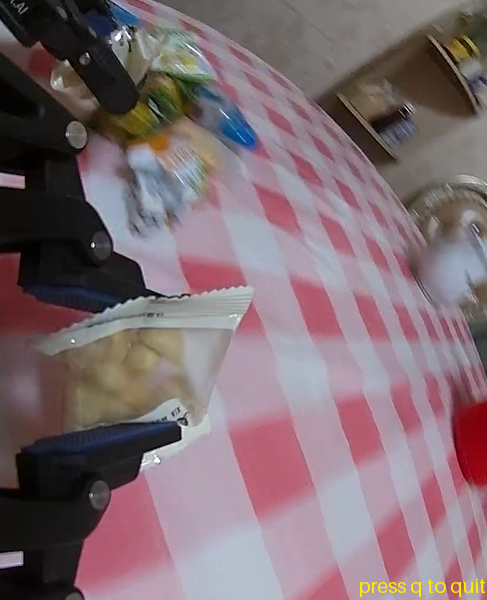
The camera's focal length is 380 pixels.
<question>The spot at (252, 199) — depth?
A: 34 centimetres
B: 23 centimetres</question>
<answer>A</answer>
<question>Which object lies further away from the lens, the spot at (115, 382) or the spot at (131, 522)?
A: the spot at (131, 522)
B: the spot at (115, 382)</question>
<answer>A</answer>
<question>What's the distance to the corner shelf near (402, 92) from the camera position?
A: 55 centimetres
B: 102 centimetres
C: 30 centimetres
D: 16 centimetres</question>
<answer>B</answer>
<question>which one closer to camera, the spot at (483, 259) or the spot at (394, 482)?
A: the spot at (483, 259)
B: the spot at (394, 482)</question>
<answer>B</answer>
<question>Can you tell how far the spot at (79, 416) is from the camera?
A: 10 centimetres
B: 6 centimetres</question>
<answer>A</answer>
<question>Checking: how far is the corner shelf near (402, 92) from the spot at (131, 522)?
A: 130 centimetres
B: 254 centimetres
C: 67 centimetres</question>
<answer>A</answer>
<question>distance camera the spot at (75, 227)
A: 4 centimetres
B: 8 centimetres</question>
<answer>B</answer>
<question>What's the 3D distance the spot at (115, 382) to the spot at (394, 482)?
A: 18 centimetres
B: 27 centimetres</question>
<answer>B</answer>
